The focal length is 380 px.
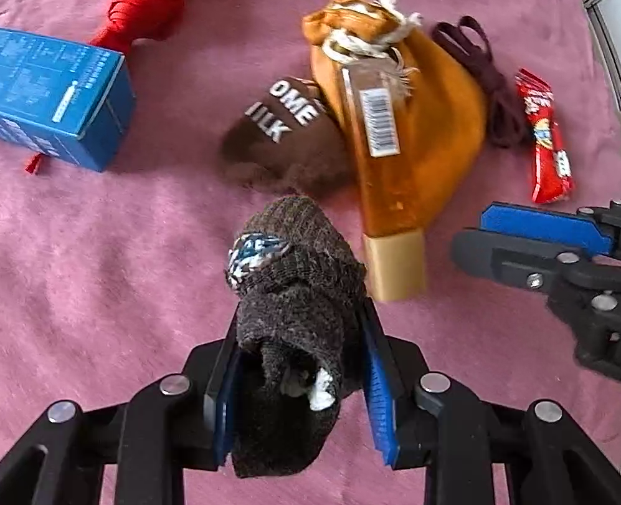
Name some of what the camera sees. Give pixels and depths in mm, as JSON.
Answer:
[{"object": "dark knitted sock", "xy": [296, 300], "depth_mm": 93}]

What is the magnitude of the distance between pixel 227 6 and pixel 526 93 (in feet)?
0.746

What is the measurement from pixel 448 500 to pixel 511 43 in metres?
0.351

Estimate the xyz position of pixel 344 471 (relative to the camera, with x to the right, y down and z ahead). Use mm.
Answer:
(20, 125, 191)

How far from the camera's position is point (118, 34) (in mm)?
163

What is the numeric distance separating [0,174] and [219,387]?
0.181 m

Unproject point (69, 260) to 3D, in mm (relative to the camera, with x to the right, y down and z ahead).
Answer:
(-120, 7, 165)

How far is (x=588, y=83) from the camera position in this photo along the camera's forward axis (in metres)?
0.312

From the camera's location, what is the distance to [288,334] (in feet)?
0.282

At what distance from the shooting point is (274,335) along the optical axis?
0.282 feet

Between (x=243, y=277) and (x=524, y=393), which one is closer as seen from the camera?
(x=243, y=277)

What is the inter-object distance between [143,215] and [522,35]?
354mm

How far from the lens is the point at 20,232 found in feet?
0.516

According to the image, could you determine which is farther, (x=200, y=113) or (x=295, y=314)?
(x=200, y=113)

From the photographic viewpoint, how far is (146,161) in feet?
0.590

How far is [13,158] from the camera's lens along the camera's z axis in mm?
158

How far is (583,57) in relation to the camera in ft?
1.045

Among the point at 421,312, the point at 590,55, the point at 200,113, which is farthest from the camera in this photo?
the point at 590,55
